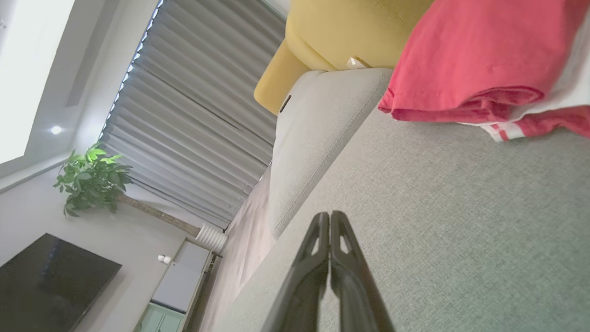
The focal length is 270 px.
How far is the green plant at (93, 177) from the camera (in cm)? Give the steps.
Physical size ≈ 72.2 cm
Edge pixels: (74, 216), (105, 156)
Size in pixels = √((105 − 74)² + (216 − 156)²) = 68 px
Distance from the camera = focal length × physical size ÷ size in pixels = 270 × 72.2 ÷ 68 = 286.7 cm
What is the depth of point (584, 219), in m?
0.13
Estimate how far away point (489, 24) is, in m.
0.17
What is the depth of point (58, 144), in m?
2.84
